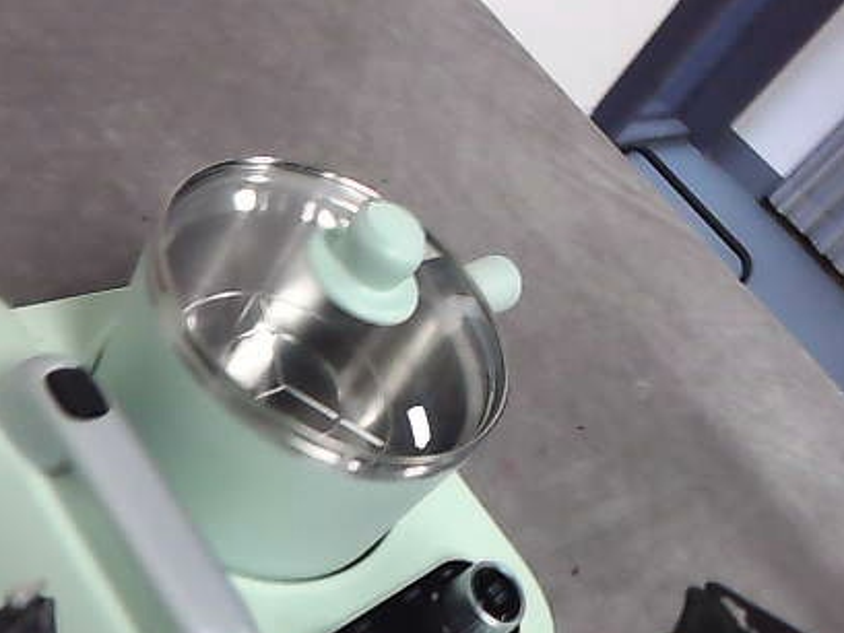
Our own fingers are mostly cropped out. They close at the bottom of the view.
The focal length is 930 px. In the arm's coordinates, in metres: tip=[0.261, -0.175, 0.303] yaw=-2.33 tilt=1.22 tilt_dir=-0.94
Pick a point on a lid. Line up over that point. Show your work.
Lid: pixel (331, 320)
Spot straight below the gripper: below the image
Error right in the image ~ 0.040 m
Error up in the image ~ 0.225 m
Image right, in the arm's axes = (cos(yaw), sin(yaw)) = (cos(-2.33), sin(-2.33)) = (-0.688, -0.725)
Image up, in the arm's axes = (-sin(yaw), cos(yaw)) = (0.725, -0.688)
Move = error right * image right + error up * image up = 0.040 * (-0.688, -0.725) + 0.225 * (0.725, -0.688) = (0.136, -0.184) m
Goal = tip + move = (0.261, -0.175) + (0.136, -0.184) = (0.397, -0.359) m
Distance to move = sqrt(0.136**2 + (-0.184)**2) = 0.229 m
Lined up before the move (within 0.02 m)? 0.229 >= 0.02, so no
